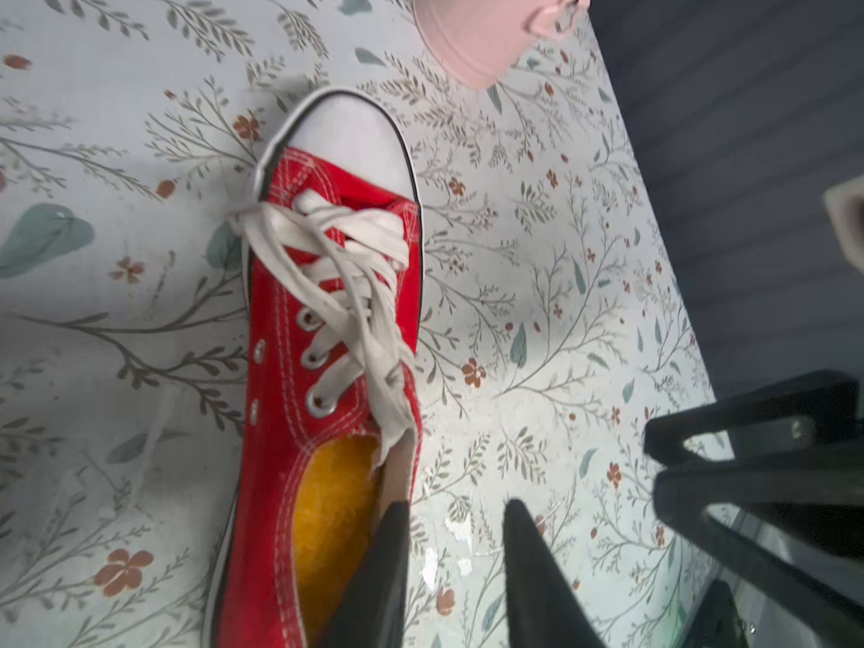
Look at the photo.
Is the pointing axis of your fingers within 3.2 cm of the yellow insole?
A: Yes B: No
B
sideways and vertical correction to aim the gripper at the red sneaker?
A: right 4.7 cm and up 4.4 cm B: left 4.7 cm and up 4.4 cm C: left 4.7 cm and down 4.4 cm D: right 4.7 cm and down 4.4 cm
B
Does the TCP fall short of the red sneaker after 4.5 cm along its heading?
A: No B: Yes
B
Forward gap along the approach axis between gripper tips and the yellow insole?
2.1 cm.
